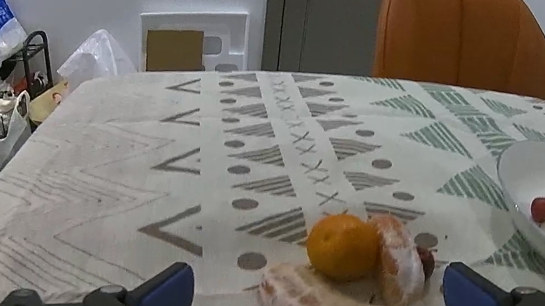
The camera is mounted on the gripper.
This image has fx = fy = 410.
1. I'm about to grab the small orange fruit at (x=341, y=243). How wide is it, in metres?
About 0.043 m, judging by the image.
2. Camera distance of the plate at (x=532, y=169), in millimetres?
Somewhere near 346 mm.
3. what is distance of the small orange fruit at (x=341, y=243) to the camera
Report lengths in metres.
Roughly 0.228 m from the viewpoint.
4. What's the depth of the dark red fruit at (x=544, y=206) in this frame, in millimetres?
299 mm.
